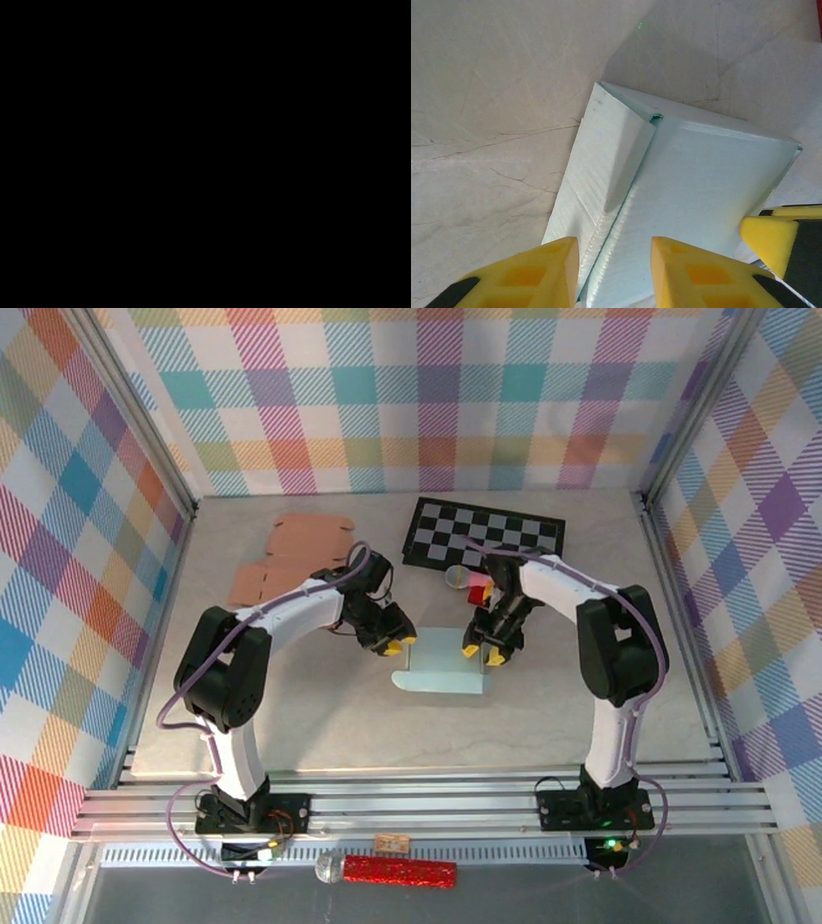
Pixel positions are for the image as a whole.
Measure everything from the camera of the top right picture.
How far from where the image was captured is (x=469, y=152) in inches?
3.99

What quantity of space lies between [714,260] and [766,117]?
184 millimetres

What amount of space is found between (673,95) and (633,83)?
0.030 m

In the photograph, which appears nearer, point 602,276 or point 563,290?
point 563,290

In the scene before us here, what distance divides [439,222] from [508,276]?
6.5cm

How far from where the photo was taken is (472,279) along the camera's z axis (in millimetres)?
62

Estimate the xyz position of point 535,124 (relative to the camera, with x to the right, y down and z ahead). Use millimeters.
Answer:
(-33, -13, 110)

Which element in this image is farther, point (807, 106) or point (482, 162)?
point (807, 106)

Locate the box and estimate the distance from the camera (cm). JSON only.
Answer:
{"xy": [706, 186], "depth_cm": 11.9}

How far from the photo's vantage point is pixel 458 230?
0.117 metres

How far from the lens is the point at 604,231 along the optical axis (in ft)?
0.328

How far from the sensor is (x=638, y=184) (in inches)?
3.56

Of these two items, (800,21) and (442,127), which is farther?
(800,21)

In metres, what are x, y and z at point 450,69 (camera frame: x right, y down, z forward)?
(-0.055, -0.029, 0.084)

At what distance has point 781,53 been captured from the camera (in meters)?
0.175

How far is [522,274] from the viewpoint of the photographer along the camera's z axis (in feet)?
0.230

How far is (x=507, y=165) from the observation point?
0.371 feet
